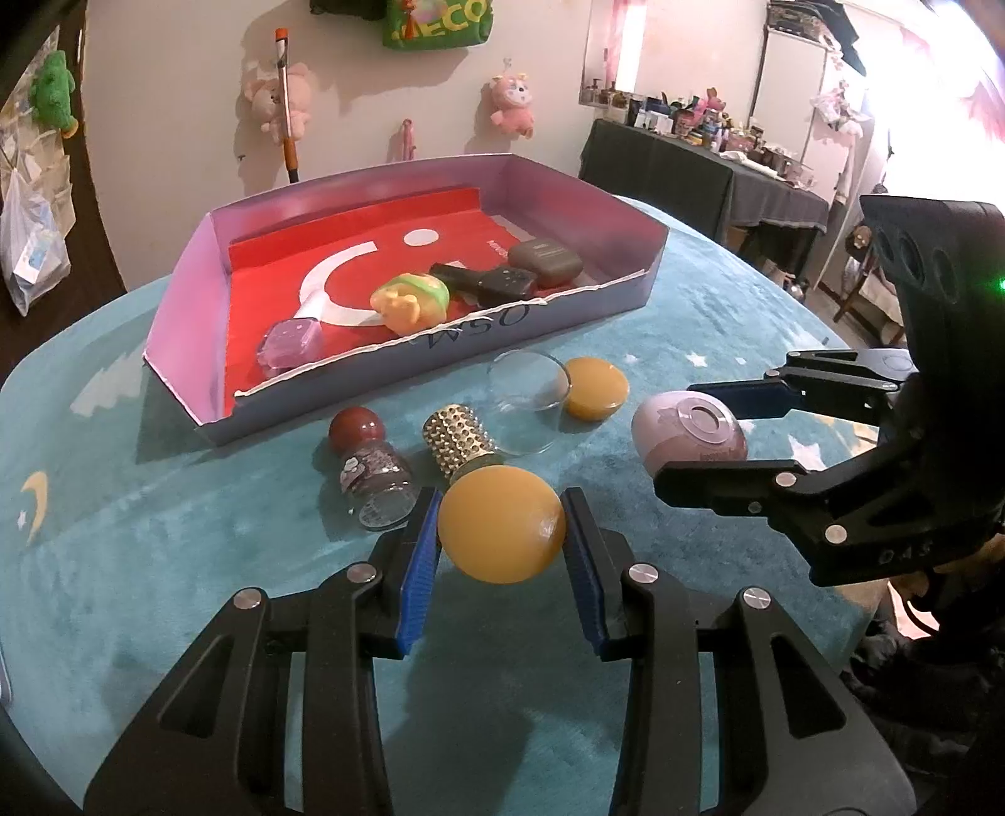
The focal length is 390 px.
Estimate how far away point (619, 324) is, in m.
0.26
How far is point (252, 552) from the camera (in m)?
0.13
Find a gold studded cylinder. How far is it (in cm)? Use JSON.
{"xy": [455, 434], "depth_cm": 15.9}
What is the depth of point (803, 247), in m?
1.45
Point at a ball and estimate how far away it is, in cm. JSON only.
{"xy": [500, 525], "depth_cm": 10.3}
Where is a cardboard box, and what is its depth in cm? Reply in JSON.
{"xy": [535, 199], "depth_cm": 35.1}
